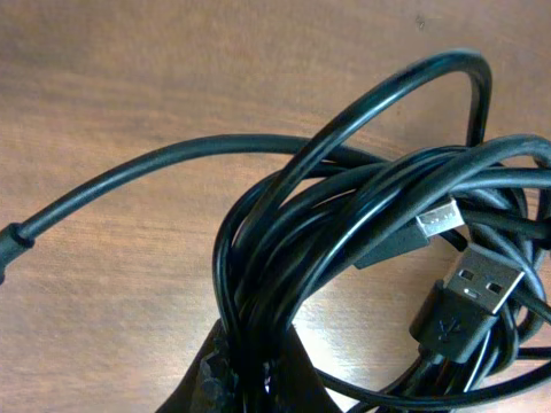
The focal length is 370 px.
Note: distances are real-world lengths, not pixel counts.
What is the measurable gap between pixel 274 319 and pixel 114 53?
0.235 m

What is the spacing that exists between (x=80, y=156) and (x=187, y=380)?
0.216m

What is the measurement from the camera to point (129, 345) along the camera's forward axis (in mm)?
250

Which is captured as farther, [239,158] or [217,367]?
[239,158]

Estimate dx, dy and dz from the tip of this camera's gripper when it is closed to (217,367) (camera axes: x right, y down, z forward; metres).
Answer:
(-0.006, -0.004, -0.027)

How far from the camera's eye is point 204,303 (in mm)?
273

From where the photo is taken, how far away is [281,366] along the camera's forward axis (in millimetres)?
72

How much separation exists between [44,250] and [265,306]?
20.3 centimetres

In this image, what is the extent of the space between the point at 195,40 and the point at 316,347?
10.30 inches

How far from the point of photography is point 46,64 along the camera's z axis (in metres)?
0.229

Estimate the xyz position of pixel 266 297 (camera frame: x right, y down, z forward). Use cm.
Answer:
(-0.2, 2.1, 8.5)

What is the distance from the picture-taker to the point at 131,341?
9.87 inches

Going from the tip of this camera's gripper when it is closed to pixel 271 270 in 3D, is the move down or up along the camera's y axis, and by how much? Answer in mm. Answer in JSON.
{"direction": "up", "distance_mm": 19}

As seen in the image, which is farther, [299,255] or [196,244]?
[196,244]

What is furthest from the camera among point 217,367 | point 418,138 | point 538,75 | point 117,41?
point 538,75

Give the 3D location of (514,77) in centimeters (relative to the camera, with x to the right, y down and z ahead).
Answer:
(27.1, -14.6, 42.9)

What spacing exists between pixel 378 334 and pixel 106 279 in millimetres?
239

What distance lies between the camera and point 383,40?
348 mm

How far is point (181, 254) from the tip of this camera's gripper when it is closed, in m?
0.182

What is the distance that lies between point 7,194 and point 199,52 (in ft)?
0.526

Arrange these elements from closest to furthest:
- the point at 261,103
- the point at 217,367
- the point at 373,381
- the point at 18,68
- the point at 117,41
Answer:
the point at 217,367 < the point at 18,68 < the point at 117,41 < the point at 261,103 < the point at 373,381

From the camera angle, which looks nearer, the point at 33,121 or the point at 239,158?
the point at 33,121

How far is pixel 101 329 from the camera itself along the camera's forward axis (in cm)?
24.3

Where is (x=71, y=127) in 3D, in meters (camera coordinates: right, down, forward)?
(-0.132, -0.051, 0.236)

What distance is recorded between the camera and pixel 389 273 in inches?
13.73

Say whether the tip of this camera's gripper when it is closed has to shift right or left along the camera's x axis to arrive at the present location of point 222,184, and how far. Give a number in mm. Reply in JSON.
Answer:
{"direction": "left", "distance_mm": 35}

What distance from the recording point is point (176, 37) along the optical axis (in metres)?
0.265
